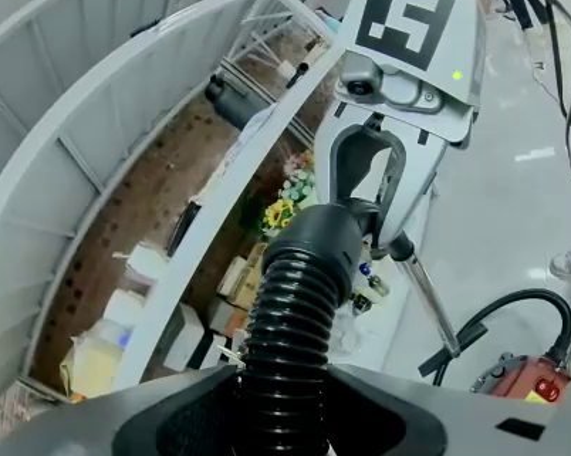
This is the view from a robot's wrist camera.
camera depth of pixel (298, 94) (inches) = 25.5
3D dist pixel (107, 260) to pixel (415, 354) (inches) = 57.4
3D dist pixel (311, 111) to pixel (165, 361) (inches) = 72.2
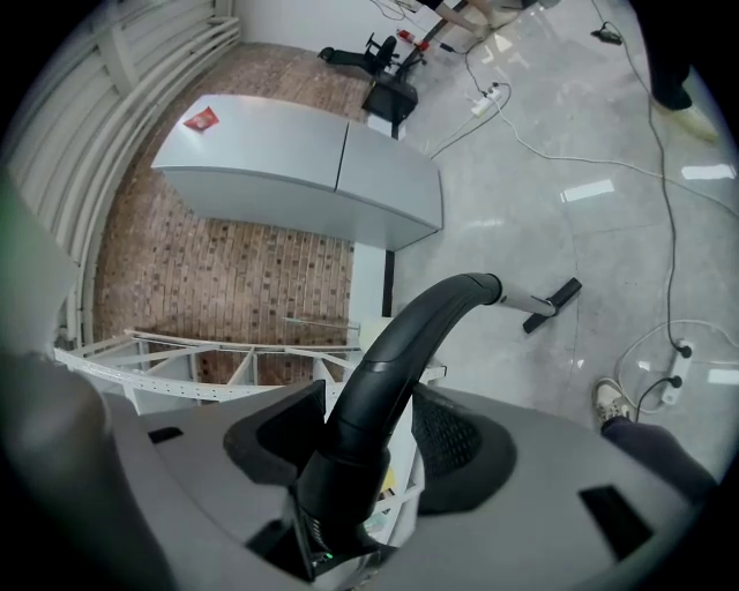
camera depth of pixel (378, 291) (inches) = 55.5
3D dist pixel (415, 272) to pixel (397, 157) (inches) = 29.3
3D dist pixel (261, 191) to pixel (450, 346) (inches) = 48.8
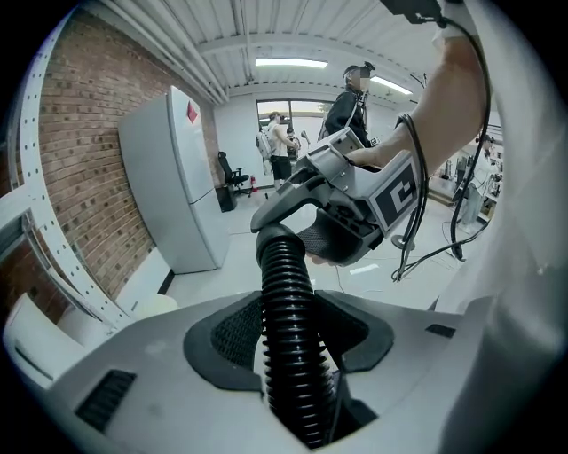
camera depth of pixel (204, 221) (inches) = 39.6
3D dist pixel (204, 221) to pixel (336, 308) (inches) = 46.2
3D dist pixel (359, 245) to pixel (406, 194) (inches) = 2.9
